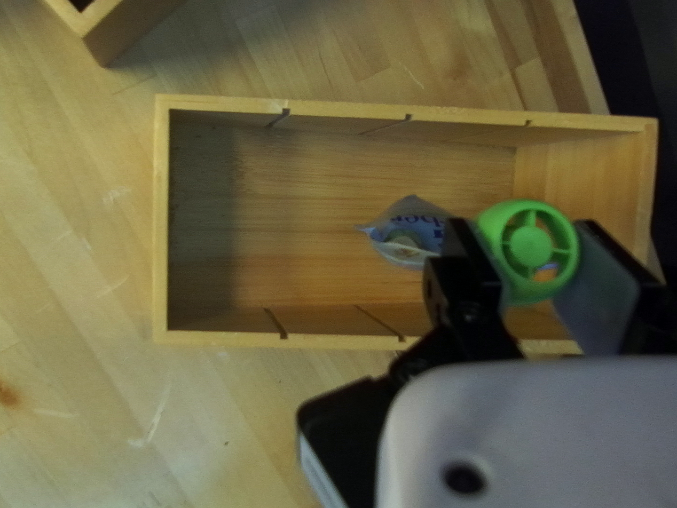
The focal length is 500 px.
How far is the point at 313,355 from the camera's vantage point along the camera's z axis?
0.339 m

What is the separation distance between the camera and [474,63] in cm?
35.0

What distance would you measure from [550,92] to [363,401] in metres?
0.346

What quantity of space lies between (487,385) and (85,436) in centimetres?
29.9

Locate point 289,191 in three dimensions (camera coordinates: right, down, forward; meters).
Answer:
(-0.031, -0.040, 0.313)

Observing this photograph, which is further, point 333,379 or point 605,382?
point 333,379

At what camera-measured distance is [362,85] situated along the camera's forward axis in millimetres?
326

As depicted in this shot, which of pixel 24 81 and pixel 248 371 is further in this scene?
pixel 248 371

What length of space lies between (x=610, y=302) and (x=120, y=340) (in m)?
0.268

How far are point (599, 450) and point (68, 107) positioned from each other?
0.987ft

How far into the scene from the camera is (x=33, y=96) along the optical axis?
0.884 feet

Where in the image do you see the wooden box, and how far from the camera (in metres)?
(336,342), 0.261 metres

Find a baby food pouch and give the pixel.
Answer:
[411,231]

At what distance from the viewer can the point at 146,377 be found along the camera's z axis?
1.007 ft

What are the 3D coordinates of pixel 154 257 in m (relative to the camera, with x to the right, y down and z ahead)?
(-0.093, 0.002, 0.248)

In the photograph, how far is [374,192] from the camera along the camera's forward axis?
0.331 metres

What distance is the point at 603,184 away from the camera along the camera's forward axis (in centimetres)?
28.7

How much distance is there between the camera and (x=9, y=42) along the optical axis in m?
0.263

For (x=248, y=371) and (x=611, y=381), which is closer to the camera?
(x=611, y=381)
